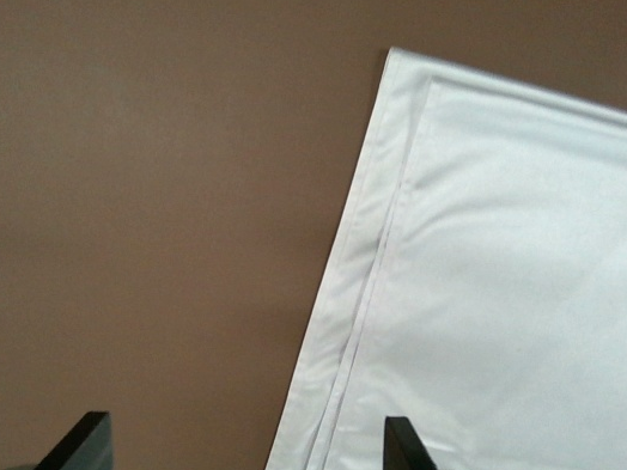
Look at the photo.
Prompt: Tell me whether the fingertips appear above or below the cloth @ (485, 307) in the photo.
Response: below

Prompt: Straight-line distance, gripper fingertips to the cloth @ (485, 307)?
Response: 36.7 centimeters

